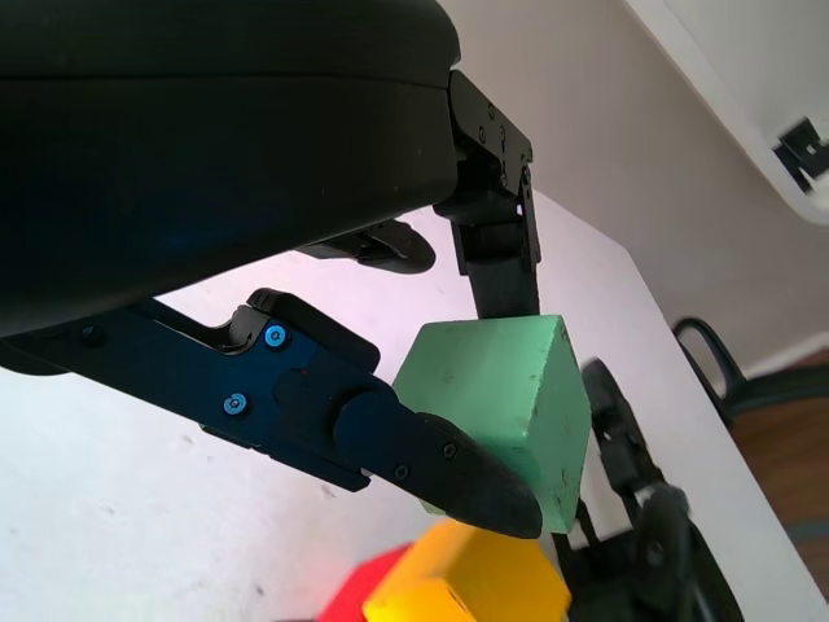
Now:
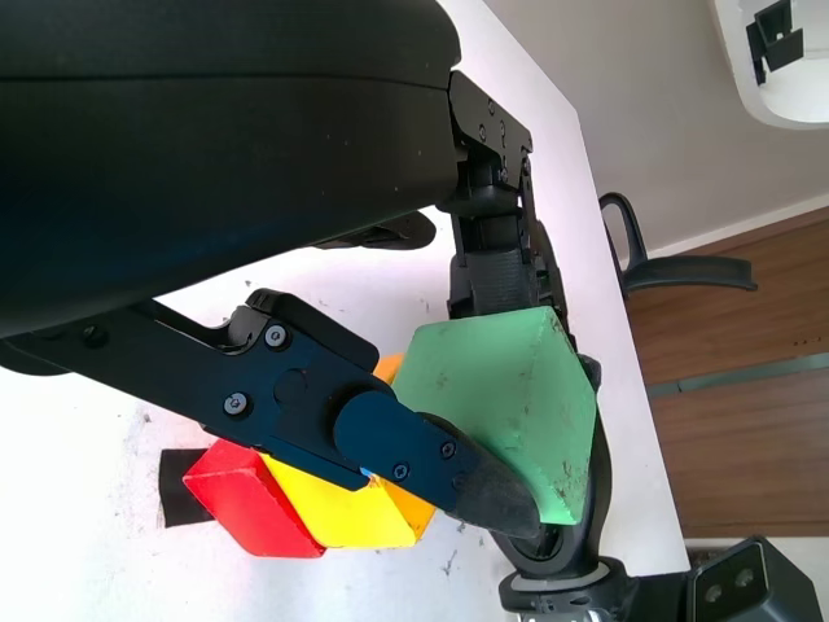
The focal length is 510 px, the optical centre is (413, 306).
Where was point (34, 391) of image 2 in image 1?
[143, 562]
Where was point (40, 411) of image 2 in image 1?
[148, 580]
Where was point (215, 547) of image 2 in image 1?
out of view
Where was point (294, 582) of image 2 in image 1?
out of view
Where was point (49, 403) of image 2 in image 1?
[155, 572]
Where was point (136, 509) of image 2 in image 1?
out of view
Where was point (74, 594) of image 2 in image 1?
out of view
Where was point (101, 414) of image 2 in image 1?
[198, 580]
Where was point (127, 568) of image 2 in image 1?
out of view
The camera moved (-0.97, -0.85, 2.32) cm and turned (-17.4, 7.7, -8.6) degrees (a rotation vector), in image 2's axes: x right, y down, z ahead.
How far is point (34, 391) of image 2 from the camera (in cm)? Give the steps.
Match in image 1: (143, 562)
Lens distortion: small
Corrected for the turn = (143, 562) rotated by (17.4, -7.7, 8.6) degrees = (53, 356)
Disparity in y = 356 - 391 = -35 px
Pixels from centre = 356 - 306 = 50 px
Depth = (focal length · move down - pixels from centre · move ahead) / disparity = (510 · (-0.85) - 50 · 2.32) / (-35) = (-433.5 - 116) / (-35) = -549.5 / (-35) = 15.7 cm
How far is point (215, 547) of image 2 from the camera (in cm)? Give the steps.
Match in image 1: out of view, so can't triangulate
Estimated depth ≈ 19.5 cm
